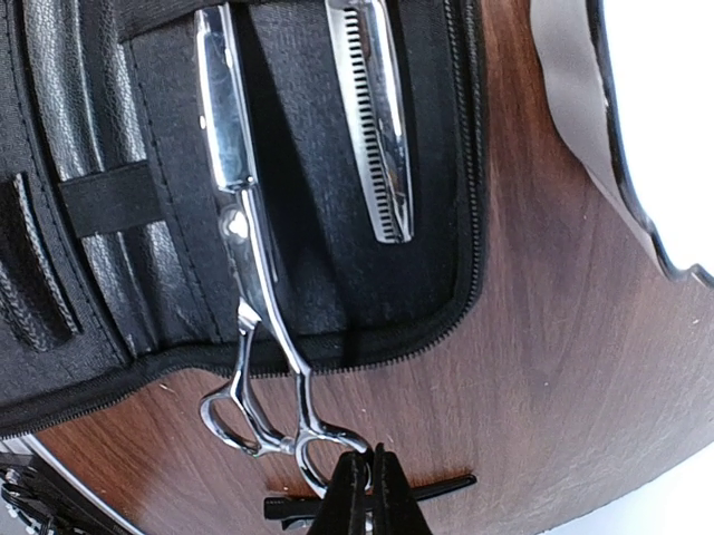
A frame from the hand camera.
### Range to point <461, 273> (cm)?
10.9 centimeters

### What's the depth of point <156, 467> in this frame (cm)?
15.8 centimeters

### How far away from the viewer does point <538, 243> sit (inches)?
4.6 inches

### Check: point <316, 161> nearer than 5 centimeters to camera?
no

